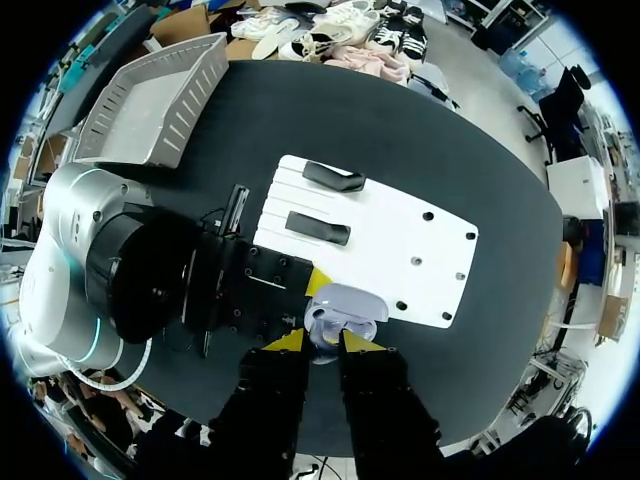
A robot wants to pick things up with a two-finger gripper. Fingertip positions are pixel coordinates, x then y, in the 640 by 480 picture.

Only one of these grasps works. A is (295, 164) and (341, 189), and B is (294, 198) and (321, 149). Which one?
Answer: B

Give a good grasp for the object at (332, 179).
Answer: [[326, 197], [337, 165]]

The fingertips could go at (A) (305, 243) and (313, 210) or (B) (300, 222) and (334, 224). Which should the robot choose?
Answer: A

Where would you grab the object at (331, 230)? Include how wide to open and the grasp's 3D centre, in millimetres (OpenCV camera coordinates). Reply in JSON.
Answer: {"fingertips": [[311, 246], [322, 211]], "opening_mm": 42, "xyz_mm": [-8, -25, 240]}

